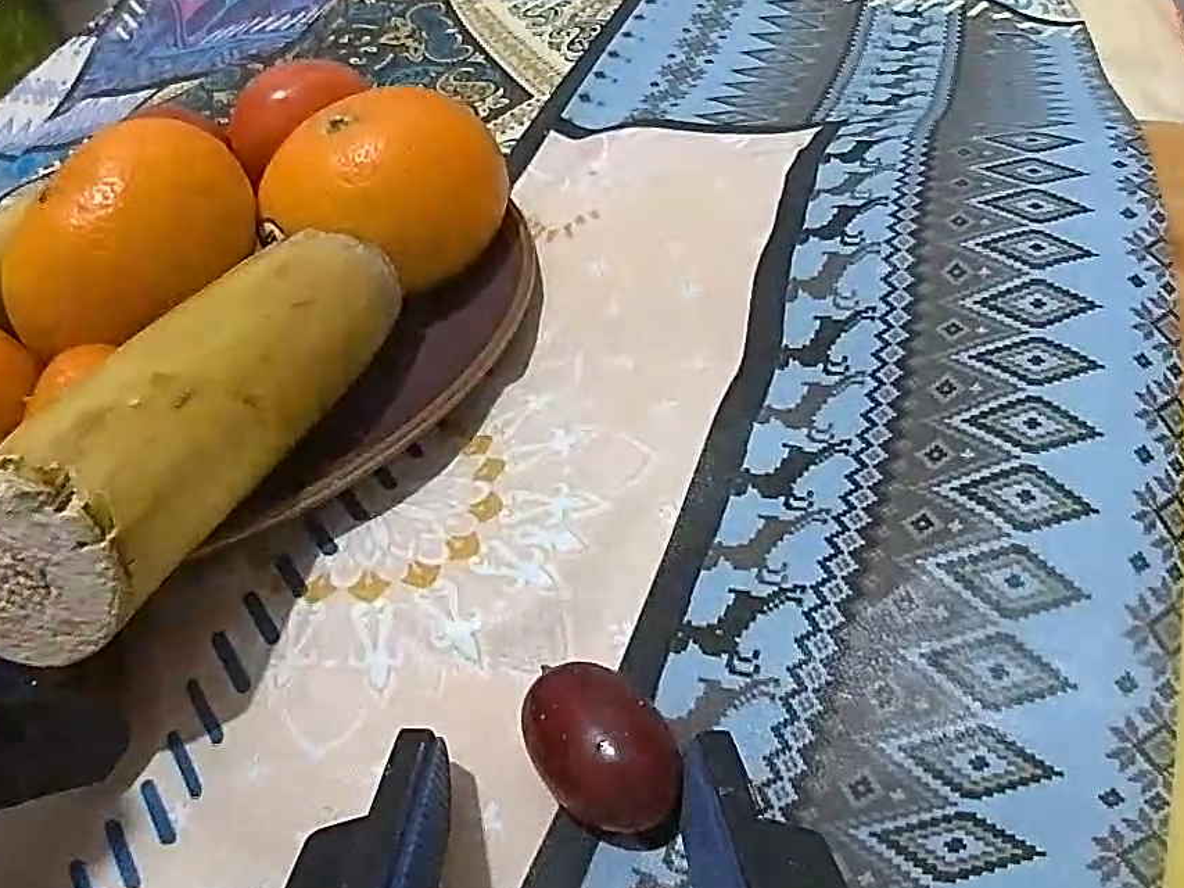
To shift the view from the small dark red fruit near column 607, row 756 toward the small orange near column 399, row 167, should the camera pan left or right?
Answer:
left
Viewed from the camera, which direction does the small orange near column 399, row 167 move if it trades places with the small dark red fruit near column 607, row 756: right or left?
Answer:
right
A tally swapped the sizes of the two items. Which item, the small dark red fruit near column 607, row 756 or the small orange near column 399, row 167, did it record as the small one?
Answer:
the small orange
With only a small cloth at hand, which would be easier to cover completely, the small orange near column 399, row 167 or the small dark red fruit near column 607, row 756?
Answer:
the small dark red fruit
